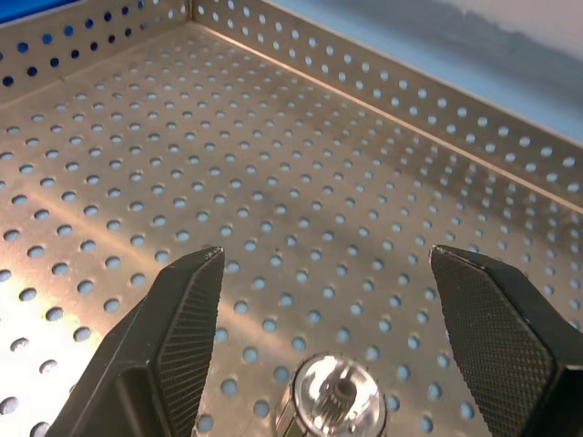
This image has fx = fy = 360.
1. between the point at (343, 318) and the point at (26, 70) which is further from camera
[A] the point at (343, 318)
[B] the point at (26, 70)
B
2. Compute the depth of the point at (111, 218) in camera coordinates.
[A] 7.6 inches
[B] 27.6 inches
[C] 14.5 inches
A
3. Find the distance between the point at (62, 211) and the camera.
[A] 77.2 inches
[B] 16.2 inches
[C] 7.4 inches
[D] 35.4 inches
C
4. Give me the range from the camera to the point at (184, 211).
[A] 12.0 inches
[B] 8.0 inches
B
